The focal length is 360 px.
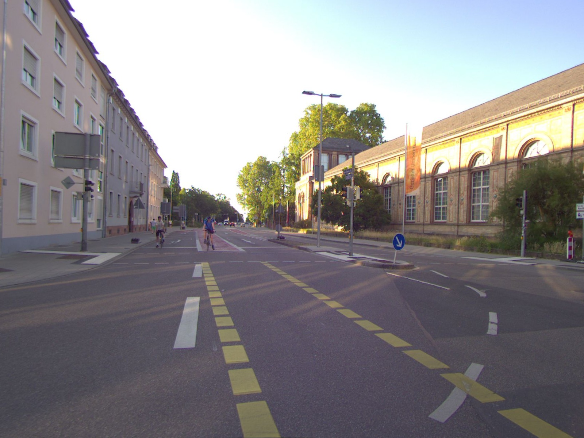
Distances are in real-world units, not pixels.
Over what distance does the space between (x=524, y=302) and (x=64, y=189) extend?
21.0m

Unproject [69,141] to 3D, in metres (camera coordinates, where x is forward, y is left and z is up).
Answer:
(15.63, 9.94, 3.32)

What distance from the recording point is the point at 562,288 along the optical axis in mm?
9218

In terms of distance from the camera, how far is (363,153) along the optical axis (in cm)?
5743

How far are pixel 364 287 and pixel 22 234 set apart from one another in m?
14.2

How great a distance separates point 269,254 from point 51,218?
444 inches

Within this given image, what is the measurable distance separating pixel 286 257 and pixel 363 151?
49383 millimetres

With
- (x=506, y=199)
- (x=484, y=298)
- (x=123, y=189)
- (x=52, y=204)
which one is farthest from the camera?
(x=123, y=189)

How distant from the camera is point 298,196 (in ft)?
259

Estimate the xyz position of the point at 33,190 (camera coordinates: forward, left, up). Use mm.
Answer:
(15313, 11373, 1216)

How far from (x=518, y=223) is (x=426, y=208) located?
1580cm

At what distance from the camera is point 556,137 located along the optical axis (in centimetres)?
2493

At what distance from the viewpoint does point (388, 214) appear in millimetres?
42416

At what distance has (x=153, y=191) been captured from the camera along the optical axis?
56.1 metres

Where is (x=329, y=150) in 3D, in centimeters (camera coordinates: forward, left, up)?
(7385, -750, 1339)

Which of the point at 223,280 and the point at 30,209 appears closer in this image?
the point at 223,280

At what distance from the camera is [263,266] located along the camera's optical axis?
1133cm

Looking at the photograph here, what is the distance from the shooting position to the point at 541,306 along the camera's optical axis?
272 inches

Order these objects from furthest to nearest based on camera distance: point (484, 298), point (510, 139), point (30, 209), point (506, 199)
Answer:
point (510, 139) → point (506, 199) → point (30, 209) → point (484, 298)

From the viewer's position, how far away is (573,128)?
23.9 meters

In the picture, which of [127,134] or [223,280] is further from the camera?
[127,134]

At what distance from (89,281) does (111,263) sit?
3.60 m

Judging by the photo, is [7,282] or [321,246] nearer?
[7,282]
